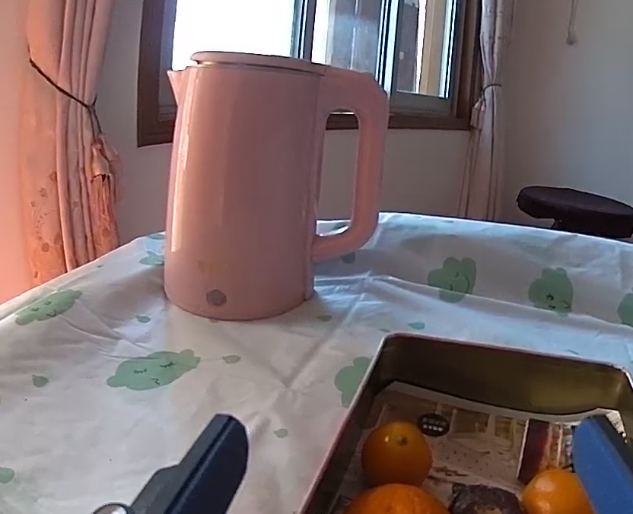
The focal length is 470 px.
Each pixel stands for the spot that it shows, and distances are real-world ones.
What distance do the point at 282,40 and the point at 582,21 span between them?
1.76 m

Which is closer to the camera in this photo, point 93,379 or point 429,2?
point 93,379

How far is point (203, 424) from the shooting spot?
256mm

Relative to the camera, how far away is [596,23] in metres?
1.98

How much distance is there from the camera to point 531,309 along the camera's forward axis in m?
0.39

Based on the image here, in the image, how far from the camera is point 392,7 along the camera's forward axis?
67.58 inches

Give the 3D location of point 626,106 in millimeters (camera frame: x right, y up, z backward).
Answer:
(1595, 852, -1984)

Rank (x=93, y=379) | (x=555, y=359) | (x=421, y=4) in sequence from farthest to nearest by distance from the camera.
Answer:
(x=421, y=4) → (x=93, y=379) → (x=555, y=359)

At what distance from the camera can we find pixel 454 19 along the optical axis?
2080 millimetres

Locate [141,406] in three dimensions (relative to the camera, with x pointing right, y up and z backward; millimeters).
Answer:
(-113, -90, -269)

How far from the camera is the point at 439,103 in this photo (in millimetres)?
2165

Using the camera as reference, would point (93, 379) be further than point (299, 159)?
No

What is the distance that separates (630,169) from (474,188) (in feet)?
2.90

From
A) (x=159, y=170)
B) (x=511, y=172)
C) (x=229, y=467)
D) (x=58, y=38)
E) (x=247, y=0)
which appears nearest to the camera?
(x=229, y=467)

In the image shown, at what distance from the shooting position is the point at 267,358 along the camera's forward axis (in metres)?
0.33

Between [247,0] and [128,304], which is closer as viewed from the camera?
[128,304]

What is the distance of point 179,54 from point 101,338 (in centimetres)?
101.4

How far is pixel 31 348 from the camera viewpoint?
0.29 m

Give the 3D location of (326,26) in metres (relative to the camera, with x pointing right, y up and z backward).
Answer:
(0.005, 0.826, -1.533)

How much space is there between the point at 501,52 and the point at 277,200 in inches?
86.73

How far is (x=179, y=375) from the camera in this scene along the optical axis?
30.3 cm

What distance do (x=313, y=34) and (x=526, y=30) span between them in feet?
5.02

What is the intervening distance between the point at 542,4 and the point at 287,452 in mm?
2759
